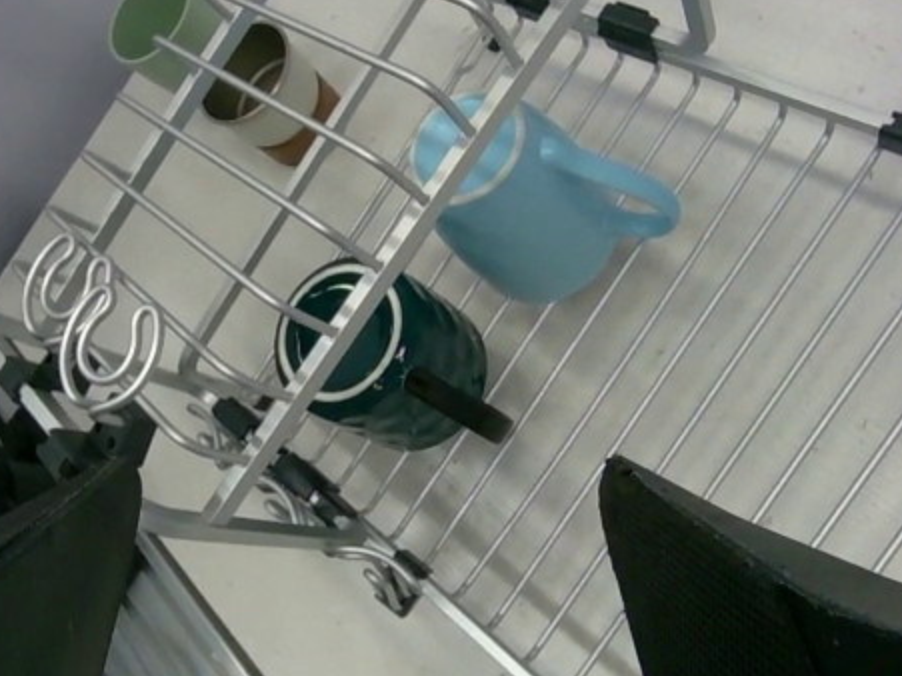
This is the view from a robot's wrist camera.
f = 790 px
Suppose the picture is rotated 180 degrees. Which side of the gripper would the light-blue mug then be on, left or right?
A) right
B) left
B
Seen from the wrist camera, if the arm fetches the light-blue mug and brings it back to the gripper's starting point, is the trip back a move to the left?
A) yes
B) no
A
